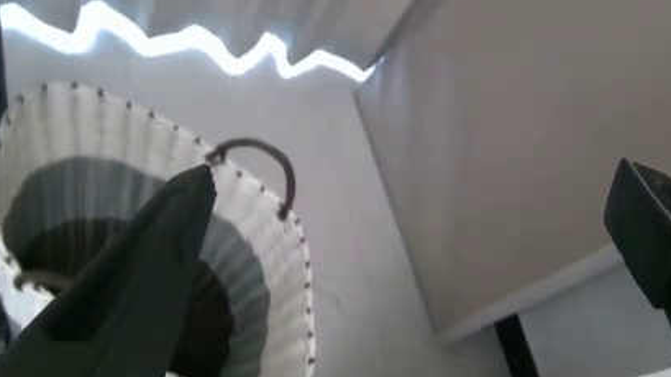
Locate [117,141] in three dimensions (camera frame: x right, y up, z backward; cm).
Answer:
(-32.4, 7.0, -81.4)

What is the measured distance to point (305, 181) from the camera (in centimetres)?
140.4

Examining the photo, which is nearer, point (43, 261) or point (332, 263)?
point (43, 261)

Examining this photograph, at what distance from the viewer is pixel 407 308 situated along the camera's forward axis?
1.331 m

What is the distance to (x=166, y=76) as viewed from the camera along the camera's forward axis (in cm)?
137.1

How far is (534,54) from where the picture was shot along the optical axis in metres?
1.137

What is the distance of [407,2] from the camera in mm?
1481

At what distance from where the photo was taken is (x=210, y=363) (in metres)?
0.909

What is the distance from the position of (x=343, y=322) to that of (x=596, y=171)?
25.16 inches

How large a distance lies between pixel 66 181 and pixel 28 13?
65.1 cm

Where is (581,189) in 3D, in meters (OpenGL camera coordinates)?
(0.487, -0.002, -1.012)

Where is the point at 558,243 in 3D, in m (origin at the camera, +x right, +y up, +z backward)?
(0.455, -0.112, -1.047)

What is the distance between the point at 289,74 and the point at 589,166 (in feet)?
2.927

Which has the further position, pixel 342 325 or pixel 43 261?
pixel 342 325

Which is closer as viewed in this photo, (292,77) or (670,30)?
(670,30)

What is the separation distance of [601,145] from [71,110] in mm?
910

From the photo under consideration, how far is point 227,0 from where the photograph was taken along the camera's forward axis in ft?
4.711

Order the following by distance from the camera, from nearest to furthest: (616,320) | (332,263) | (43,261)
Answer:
(43,261), (616,320), (332,263)

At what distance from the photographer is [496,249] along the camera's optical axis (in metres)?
1.178

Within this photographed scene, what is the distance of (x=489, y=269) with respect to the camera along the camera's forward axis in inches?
46.75

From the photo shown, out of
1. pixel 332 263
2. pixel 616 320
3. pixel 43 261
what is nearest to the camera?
pixel 43 261

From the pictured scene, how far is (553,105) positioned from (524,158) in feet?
0.420

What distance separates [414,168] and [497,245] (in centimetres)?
35.2
